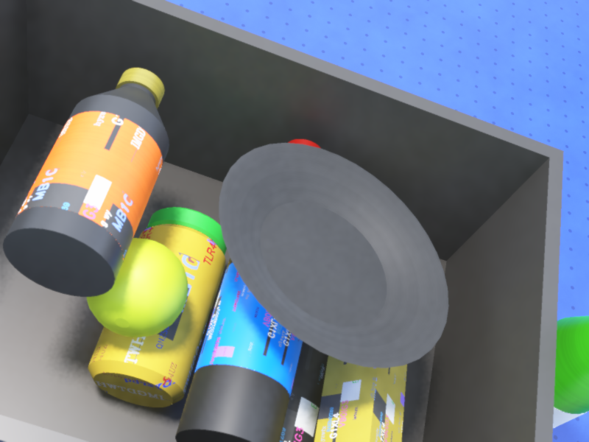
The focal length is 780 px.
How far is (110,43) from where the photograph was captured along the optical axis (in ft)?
1.80

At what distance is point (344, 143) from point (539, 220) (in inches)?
6.00

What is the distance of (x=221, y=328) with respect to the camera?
0.47 metres

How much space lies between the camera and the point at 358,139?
0.58 metres

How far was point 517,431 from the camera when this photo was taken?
459 mm

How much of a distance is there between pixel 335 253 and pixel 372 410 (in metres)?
0.10

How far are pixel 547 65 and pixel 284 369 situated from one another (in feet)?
1.81

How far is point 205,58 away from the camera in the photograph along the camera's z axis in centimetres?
54.2

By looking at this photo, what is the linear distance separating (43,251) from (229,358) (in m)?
0.12

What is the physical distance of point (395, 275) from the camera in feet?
1.71

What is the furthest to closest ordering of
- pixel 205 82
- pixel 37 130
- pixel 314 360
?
pixel 37 130 → pixel 205 82 → pixel 314 360

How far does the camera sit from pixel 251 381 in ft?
1.46

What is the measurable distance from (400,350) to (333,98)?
18.6 cm

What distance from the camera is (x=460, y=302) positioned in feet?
2.03

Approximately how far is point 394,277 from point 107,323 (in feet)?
0.62

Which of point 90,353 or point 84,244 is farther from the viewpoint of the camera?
point 90,353

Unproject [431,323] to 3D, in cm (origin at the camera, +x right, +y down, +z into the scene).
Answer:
(8.7, 6.5, 49.3)

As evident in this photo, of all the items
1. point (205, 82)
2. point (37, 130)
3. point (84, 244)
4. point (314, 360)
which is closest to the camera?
point (84, 244)

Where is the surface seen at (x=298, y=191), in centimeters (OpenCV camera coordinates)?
(0.3, -2.0, 52.3)

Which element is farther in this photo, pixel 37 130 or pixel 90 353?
pixel 37 130

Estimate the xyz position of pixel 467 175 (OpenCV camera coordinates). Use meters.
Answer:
(0.130, -0.034, 0.583)

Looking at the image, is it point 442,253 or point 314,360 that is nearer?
point 314,360

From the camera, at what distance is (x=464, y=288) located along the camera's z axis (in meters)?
0.62
